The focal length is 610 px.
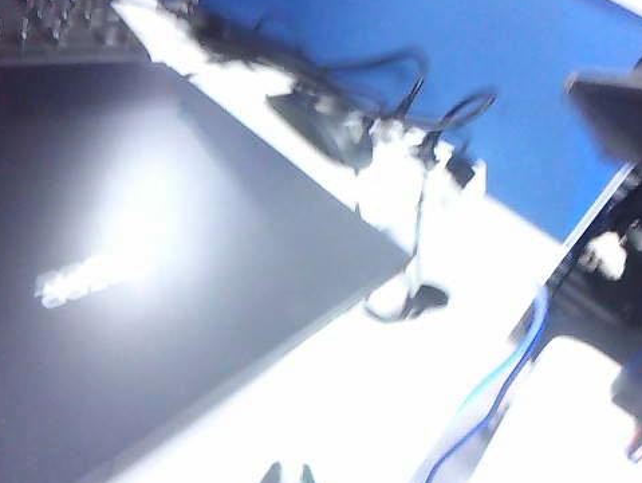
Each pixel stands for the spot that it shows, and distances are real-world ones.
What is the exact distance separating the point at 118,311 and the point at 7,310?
3.8cm

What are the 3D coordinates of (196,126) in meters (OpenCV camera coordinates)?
(-0.078, -0.072, 0.384)

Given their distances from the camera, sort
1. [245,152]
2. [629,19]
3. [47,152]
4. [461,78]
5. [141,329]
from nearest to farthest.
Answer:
1. [141,329]
2. [47,152]
3. [245,152]
4. [629,19]
5. [461,78]

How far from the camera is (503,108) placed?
2.181 ft

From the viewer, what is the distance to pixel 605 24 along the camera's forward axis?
58.5 centimetres

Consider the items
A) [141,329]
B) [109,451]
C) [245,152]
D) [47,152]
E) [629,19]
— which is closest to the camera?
[109,451]

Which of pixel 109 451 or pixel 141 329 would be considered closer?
pixel 109 451

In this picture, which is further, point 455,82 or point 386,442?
point 455,82

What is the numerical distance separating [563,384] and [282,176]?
26.9cm

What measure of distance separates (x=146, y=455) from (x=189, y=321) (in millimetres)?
65

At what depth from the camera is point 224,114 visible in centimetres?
41.2

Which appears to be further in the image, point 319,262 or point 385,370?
point 385,370

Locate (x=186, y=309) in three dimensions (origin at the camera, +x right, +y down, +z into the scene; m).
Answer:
(-0.057, 0.029, 0.262)

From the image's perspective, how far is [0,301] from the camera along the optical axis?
8.95 inches

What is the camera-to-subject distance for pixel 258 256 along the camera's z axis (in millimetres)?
309

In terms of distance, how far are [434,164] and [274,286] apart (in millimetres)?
396

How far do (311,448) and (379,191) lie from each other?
24.1 centimetres

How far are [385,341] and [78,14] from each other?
0.316 meters

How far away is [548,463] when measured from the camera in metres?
0.381

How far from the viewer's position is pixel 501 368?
445 mm

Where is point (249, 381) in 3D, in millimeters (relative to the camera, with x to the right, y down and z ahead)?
(-29, 57, 252)

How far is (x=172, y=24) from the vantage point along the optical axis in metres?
0.555

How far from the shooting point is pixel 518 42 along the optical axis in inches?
25.03
